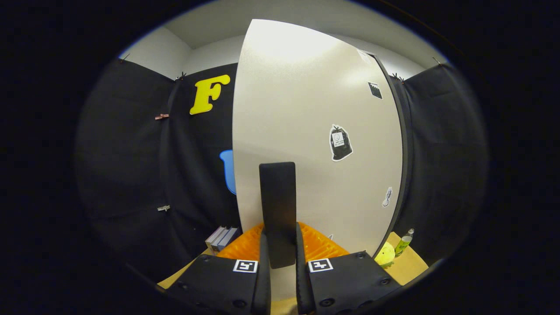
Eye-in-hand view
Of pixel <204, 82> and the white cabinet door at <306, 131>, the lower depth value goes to the white cabinet door at <306, 131>.
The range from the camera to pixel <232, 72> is 71.4 cm.
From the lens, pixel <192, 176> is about 78.8 cm away.
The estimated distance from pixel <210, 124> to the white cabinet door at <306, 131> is 80.9 cm.
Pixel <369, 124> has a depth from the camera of 14.3 cm.
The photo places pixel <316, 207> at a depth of 14.3 cm.
